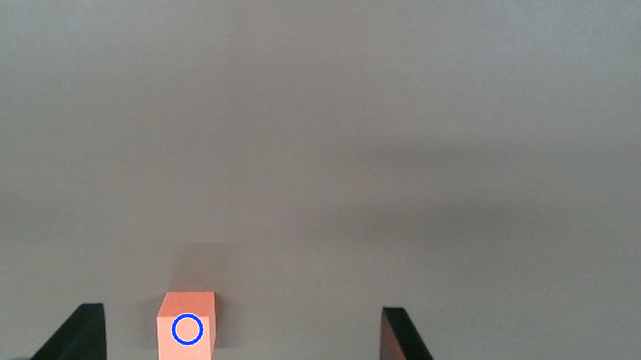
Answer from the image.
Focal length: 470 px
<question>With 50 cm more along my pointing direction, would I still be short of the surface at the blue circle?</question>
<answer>no</answer>
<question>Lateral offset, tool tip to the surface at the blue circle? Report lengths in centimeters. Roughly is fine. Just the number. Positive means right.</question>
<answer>-9</answer>
